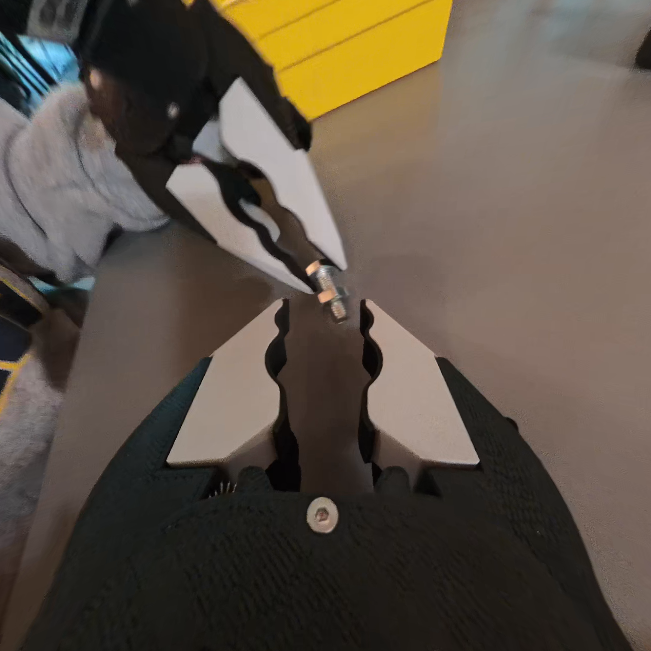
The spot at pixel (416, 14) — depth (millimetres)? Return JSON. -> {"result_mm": 248}
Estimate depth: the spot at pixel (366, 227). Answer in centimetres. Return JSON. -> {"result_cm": 21.1}
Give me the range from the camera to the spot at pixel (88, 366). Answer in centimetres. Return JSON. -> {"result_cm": 21.6}
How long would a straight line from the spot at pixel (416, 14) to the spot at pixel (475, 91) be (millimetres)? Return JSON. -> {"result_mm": 87}
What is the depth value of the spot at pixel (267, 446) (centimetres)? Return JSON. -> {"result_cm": 6.9}
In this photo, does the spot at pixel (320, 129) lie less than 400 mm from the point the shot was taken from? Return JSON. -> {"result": true}
